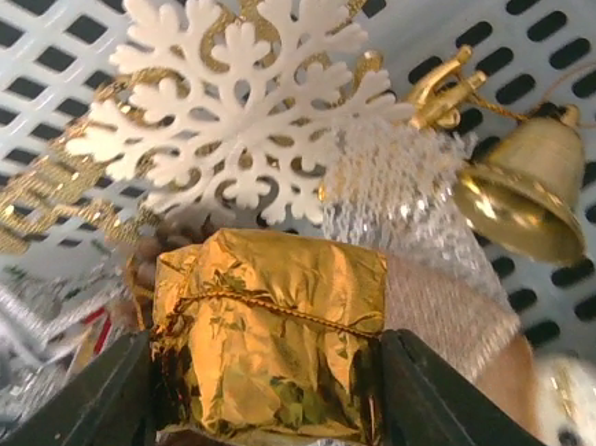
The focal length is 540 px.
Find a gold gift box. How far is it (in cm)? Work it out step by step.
Pixel: (268, 317)
Endpoints: (156, 336), (375, 344)
Size in pixels = √((375 − 156)² + (344 − 336)²) = 219 px
Actual size ≈ 3.8 cm
Distance from the camera = focal length × actual size / size in pixels = 540 × 3.8 / 219 = 9.4 cm
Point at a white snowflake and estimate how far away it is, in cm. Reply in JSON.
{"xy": [228, 135], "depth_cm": 13.9}
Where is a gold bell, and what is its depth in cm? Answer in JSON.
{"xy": [537, 217], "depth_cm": 13.5}
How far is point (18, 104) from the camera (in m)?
0.12
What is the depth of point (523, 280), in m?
0.14
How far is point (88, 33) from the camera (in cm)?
11.6
